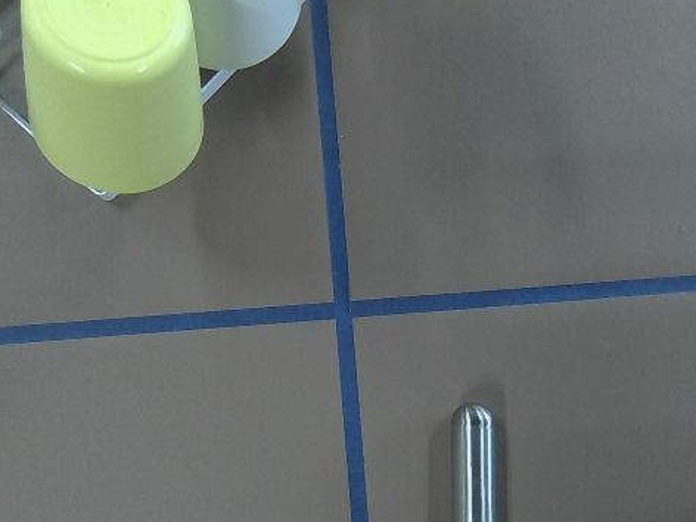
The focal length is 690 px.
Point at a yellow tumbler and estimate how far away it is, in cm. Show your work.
Location: (111, 59)
Edges: (27, 91), (199, 84)
Apparent span = sqrt((199 - 27)**2 + (91 - 84)**2) = 172 px
Physical span ~ 6.5 cm
Depth = focal length * physical span / apparent span = 690 * 6.5 / 172 = 26.1 cm
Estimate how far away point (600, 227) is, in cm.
40.6
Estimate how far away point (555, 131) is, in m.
0.41
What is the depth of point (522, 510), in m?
0.40
